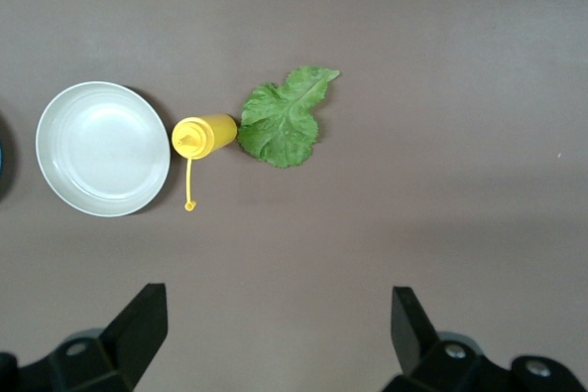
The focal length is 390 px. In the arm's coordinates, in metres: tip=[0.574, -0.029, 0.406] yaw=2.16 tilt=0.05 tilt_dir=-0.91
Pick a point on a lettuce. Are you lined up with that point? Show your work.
Lettuce: pixel (285, 120)
Where the gripper would land: (310, 163)
Gap right in the image ≈ -0.035 m
Gap up in the image ≈ 0.063 m
Image right, in the arm's axes = (cos(yaw), sin(yaw)) = (cos(2.16), sin(2.16)) = (-0.556, 0.831)
Image up, in the arm's axes = (-sin(yaw), cos(yaw)) = (-0.831, -0.556)
Move = gap right × image right + gap up × image up = -0.035 × (-0.556, 0.831) + 0.063 × (-0.831, -0.556) = (-0.033, -0.064) m
New position = tip + move = (0.574, -0.029) + (-0.033, -0.064) = (0.541, -0.093) m
Distance to move = √((-0.033)² + (-0.064)²) = 0.072 m
Lined up (within 0.02 m)? 0.072 ≥ 0.02, so no
